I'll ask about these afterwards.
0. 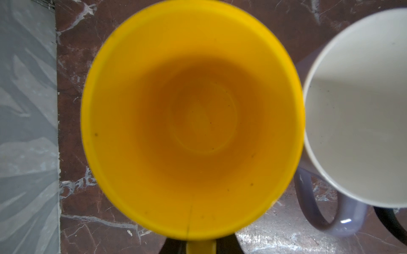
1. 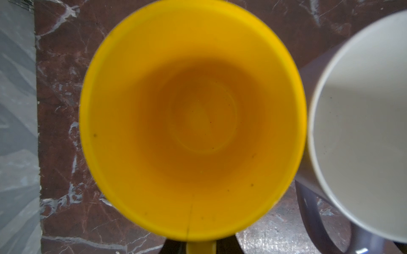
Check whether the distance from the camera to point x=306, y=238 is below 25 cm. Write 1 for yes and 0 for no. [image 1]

1

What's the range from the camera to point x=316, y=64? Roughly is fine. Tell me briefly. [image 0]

The camera sees point x=316, y=64 at a depth of 7 cm.

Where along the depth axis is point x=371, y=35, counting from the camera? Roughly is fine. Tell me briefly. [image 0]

Seen from the camera, point x=371, y=35 lies at a depth of 7 cm.

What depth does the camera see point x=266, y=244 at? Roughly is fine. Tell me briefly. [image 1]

Point x=266, y=244 is at a depth of 15 cm.

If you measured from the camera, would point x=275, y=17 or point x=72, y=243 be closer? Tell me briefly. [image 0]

In the depth comparison of point x=275, y=17 and point x=72, y=243, the closer one is point x=275, y=17.

